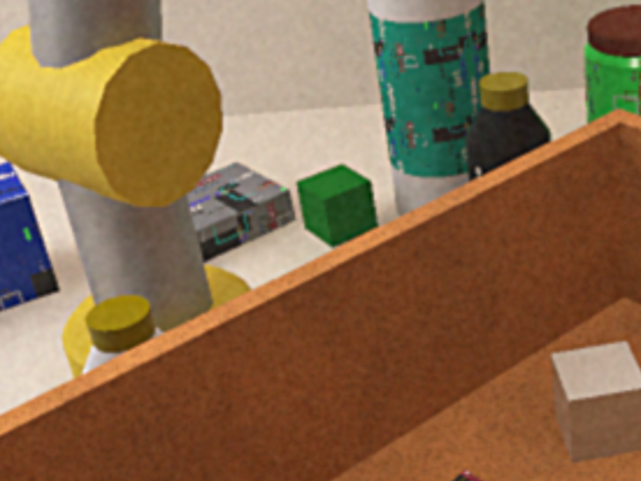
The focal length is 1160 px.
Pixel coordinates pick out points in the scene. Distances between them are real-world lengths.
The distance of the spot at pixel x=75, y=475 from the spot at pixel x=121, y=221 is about 6.8 inches.
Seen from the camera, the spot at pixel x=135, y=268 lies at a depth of 25.6 inches.
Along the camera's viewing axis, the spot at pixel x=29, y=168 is 25.6 inches out.
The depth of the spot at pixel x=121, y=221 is 25.1 inches.
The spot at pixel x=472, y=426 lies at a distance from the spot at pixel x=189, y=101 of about 8.9 inches.
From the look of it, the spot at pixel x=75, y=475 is 19.8 inches from the camera.
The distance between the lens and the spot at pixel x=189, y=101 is 24.5 inches.
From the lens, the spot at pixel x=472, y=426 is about 24.1 inches away.
